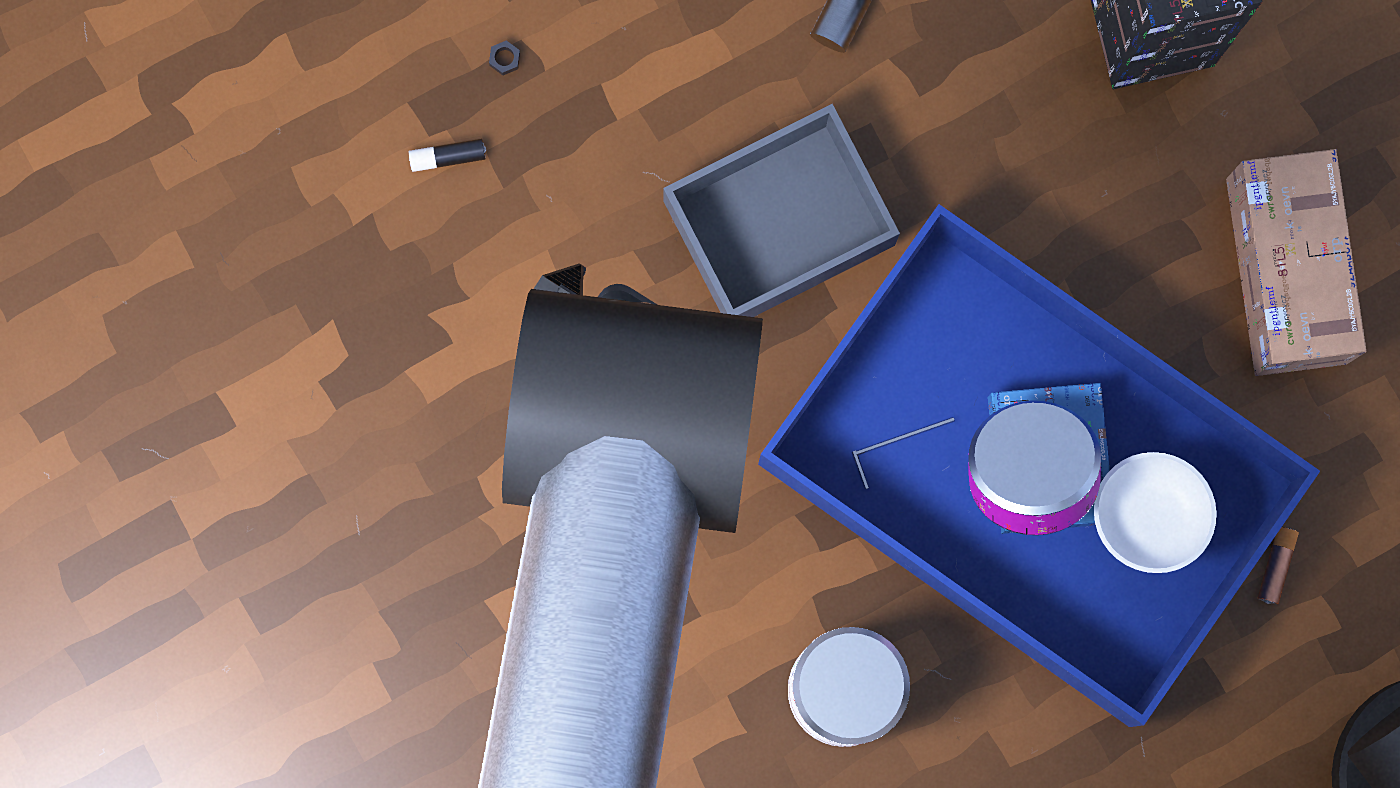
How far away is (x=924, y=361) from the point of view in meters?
2.41

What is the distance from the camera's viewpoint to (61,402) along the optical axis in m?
2.41

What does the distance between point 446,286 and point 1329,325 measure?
1.909ft

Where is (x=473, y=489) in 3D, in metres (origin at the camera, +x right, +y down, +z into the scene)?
(-0.150, 0.063, 2.402)

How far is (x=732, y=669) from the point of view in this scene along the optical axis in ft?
7.84

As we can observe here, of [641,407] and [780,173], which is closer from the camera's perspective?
[641,407]

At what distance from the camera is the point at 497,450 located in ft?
7.89

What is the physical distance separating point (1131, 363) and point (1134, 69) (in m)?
0.19

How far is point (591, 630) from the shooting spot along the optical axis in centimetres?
171.0

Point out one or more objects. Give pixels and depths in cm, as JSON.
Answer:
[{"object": "bin", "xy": [781, 215], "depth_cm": 242.0}, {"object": "nut", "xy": [502, 47], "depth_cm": 242.5}]

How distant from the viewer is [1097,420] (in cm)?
237.6

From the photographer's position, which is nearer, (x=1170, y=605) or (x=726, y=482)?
(x=726, y=482)

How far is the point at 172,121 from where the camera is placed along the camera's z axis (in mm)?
2428

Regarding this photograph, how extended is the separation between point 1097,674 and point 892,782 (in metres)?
0.15

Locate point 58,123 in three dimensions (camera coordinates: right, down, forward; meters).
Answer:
(-0.430, -0.181, 2.427)

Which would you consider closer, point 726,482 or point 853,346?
point 726,482

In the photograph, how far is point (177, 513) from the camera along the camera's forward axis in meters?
2.40

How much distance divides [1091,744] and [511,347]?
0.47 m
